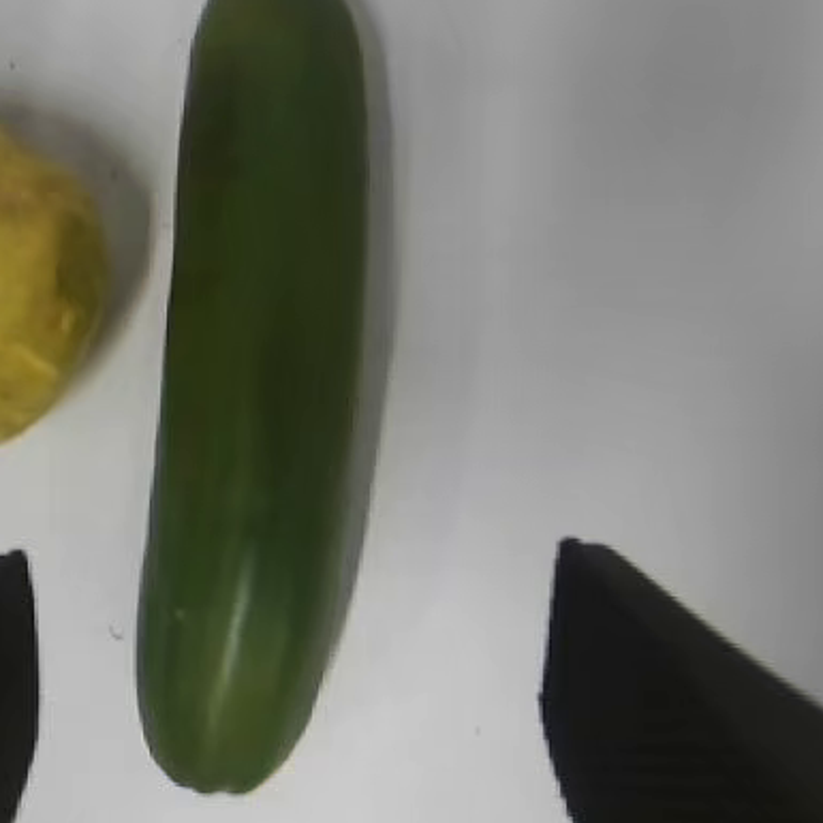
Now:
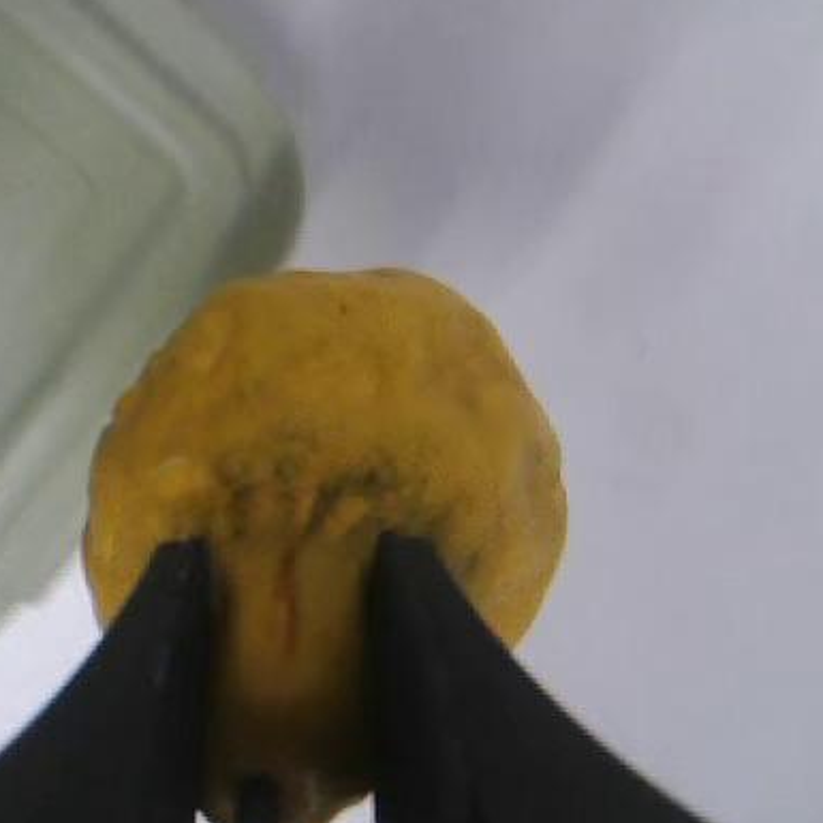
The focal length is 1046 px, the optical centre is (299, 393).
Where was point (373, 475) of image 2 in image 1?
moved
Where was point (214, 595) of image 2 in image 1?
on the gripper
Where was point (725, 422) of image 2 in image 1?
[392, 23]
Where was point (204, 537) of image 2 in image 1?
moved
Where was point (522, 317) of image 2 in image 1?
[137, 6]
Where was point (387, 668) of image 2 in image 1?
on the gripper
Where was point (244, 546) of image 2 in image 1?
moved
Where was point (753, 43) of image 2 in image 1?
out of view
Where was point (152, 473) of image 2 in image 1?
moved
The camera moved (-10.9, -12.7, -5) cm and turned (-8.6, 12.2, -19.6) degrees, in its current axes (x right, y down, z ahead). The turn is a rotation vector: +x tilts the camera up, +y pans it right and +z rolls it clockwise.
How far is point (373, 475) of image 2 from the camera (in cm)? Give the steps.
In image 1: it moved, so can't triangulate
Depth by eye ≈ 11.5 cm
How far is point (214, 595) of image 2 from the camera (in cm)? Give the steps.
In image 1: it moves with the camera, so can't triangulate
Depth by eye ≈ 10.7 cm
